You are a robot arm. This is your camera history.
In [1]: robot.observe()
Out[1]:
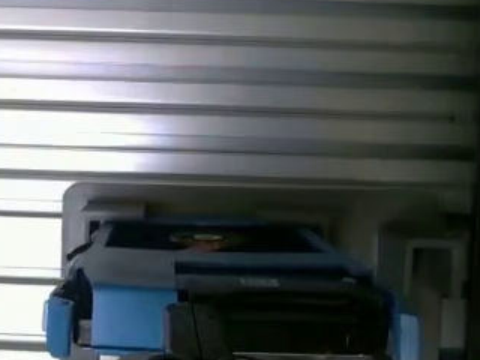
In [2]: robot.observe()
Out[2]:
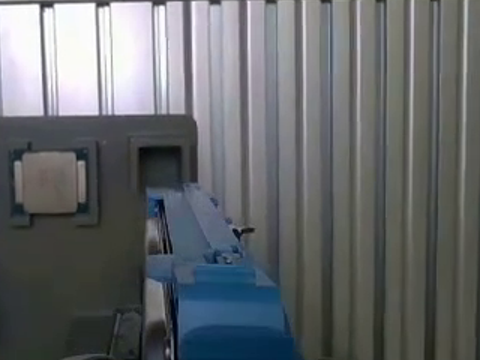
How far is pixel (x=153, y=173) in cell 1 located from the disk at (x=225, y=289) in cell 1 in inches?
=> 5.8 inches
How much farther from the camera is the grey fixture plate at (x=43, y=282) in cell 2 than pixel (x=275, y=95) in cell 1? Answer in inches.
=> 2.7 inches
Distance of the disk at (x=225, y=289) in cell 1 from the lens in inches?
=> 7.9 inches
